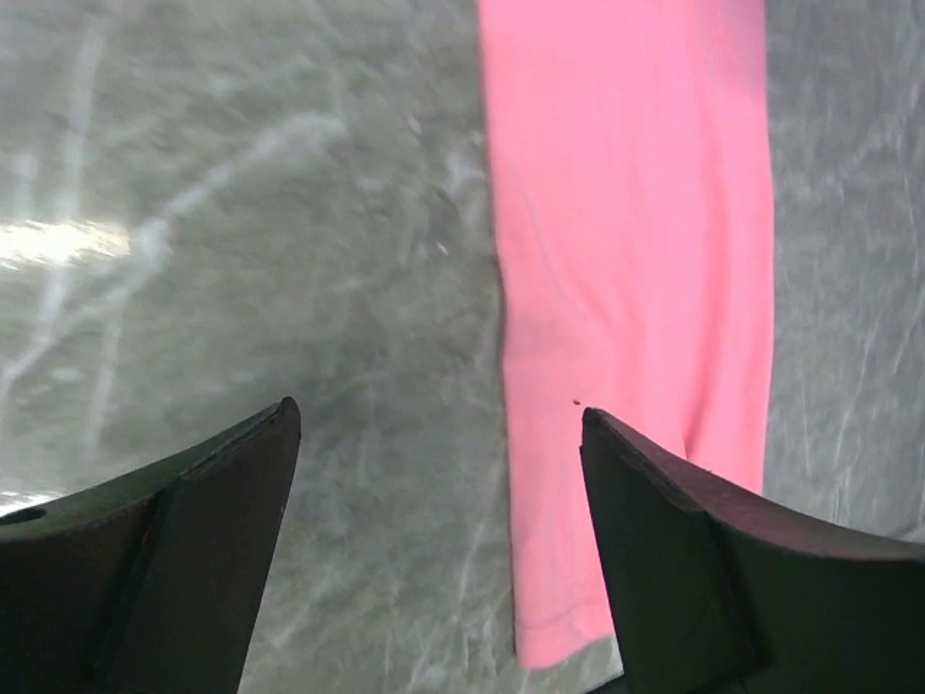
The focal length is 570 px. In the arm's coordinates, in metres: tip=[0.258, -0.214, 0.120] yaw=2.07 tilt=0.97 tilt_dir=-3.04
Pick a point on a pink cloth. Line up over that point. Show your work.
Pink cloth: pixel (627, 112)
Going straight down, the gripper lands at: (325, 387)
Error right in the image ≈ 0.165 m
Error up in the image ≈ 0.148 m
Image right, in the arm's axes = (cos(yaw), sin(yaw)) = (cos(2.07), sin(2.07)) = (-0.479, 0.878)
Image up, in the arm's axes = (-sin(yaw), cos(yaw)) = (-0.878, -0.479)
Move = error right × image right + error up × image up = 0.165 × (-0.479, 0.878) + 0.148 × (-0.878, -0.479) = (-0.209, 0.074) m
Goal = tip + move = (0.258, -0.214) + (-0.209, 0.074) = (0.049, -0.140) m
Distance to move = √((-0.209)² + 0.074²) = 0.222 m
Already lined up (within 0.02 m)? 0.222 ≥ 0.02, so no
